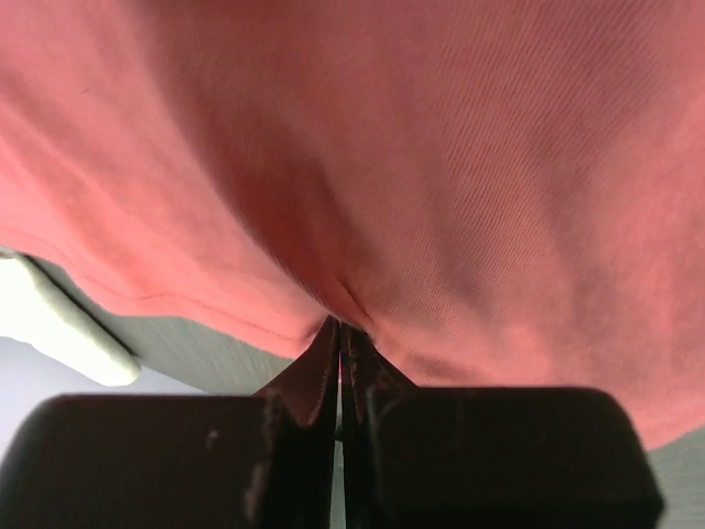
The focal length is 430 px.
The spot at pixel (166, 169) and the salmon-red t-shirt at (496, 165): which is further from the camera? The spot at pixel (166, 169)
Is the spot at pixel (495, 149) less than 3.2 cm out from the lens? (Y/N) N
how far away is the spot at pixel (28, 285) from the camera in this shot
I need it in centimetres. 26.2 cm
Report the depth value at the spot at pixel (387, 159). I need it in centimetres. 8.9 cm
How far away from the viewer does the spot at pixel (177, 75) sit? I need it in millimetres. 88 mm
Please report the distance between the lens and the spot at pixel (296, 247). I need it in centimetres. 12.4 cm
